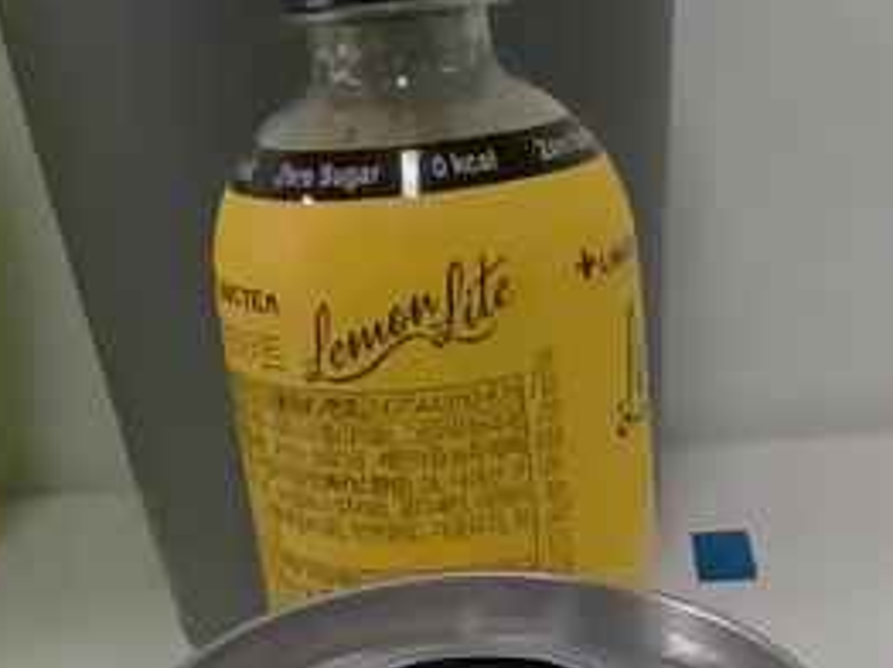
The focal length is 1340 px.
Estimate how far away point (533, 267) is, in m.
0.18
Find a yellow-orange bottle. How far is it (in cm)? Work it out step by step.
Position in the image: (420, 301)
Edges: (219, 228), (623, 201)
Apparent span = sqrt((623 - 219)**2 + (228 - 201)**2) = 405 px
Real span ~ 5.7 cm
Distance = focal length * real span / apparent span = 1340 * 5.7 / 405 = 18.9 cm
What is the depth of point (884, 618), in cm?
38.9
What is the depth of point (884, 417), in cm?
54.1
